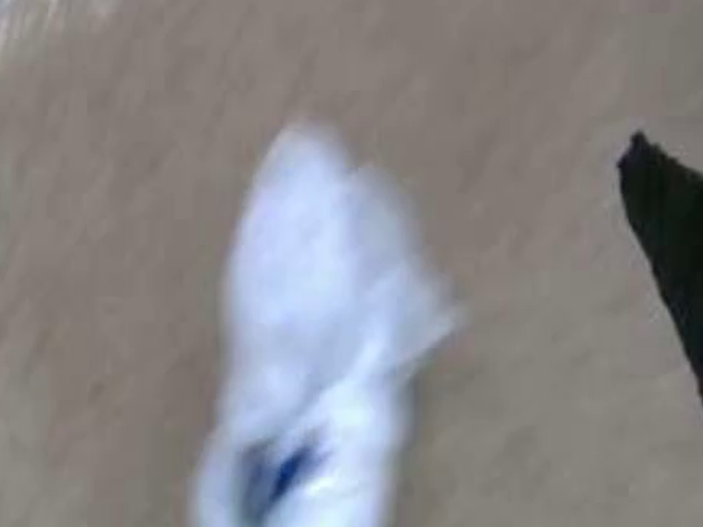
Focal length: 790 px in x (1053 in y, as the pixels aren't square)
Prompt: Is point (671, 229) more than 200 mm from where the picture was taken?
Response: no

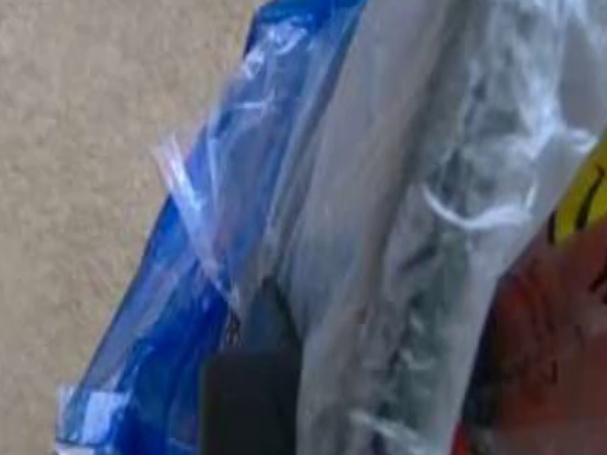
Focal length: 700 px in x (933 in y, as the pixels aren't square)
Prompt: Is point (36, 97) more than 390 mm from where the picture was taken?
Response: yes

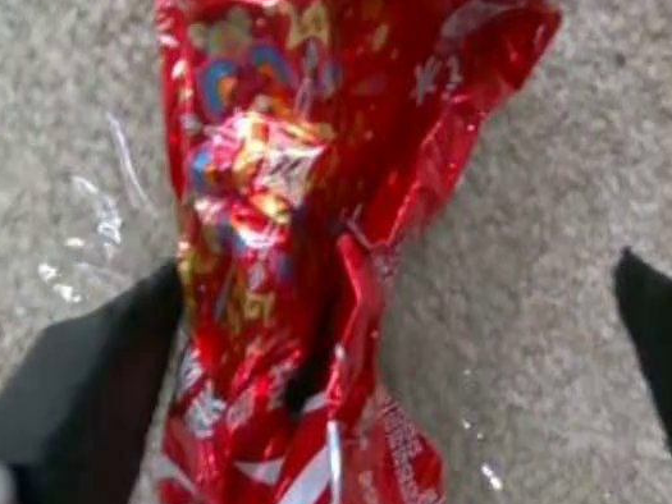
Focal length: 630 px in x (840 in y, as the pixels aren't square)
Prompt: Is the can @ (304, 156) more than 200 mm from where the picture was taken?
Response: no

